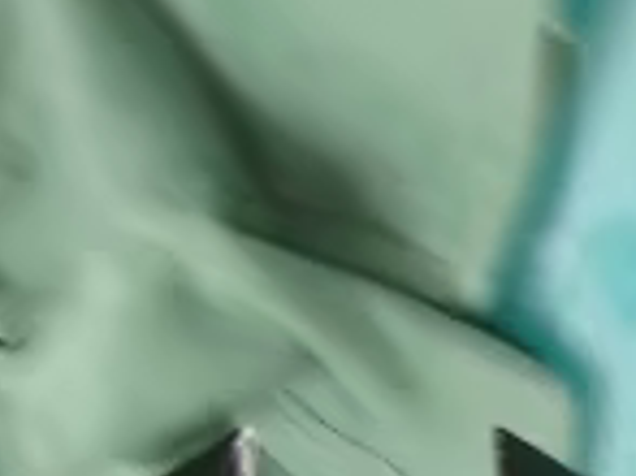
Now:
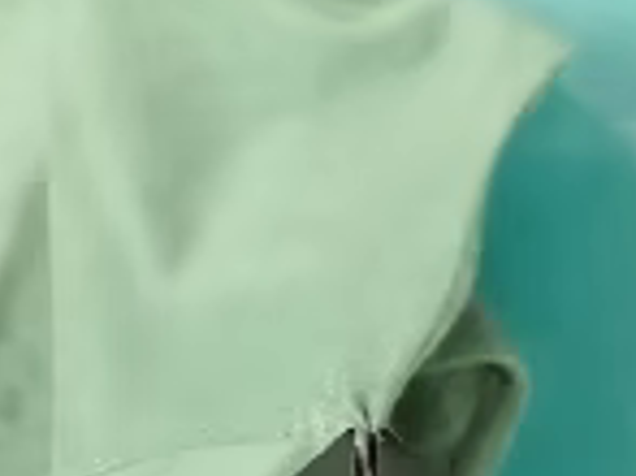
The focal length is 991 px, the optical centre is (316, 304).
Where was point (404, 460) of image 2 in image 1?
on the gripper
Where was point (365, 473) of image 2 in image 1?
on the gripper
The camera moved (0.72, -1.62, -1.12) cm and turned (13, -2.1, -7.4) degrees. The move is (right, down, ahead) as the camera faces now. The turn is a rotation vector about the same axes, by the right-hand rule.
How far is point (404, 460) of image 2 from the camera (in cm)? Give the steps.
In image 1: it moves with the camera, so can't triangulate
Depth ≈ 15.1 cm
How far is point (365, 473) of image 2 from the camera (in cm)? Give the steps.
In image 1: it moves with the camera, so can't triangulate
Depth ≈ 14.7 cm
